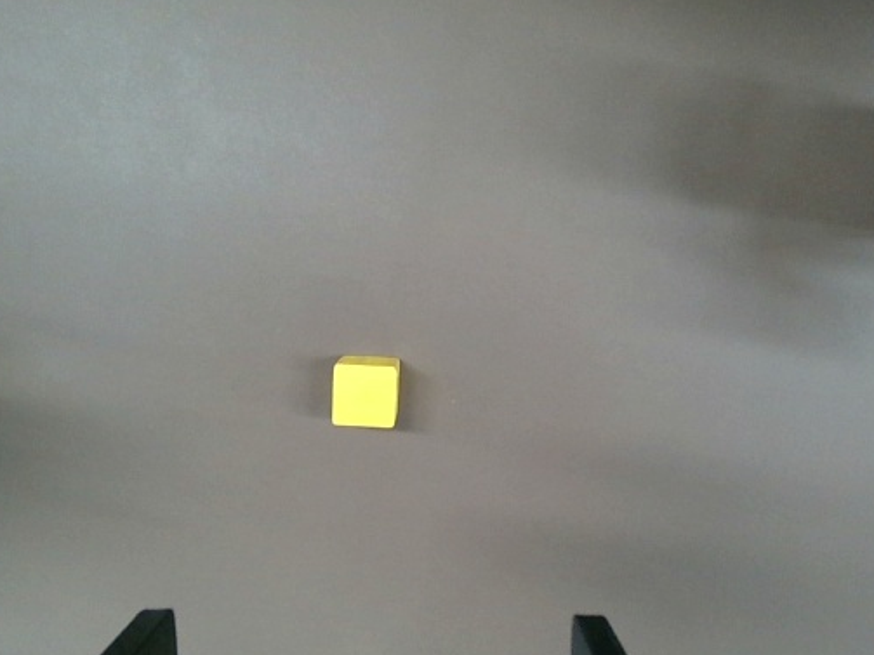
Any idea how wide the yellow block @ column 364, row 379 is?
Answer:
I'd say 51 mm.
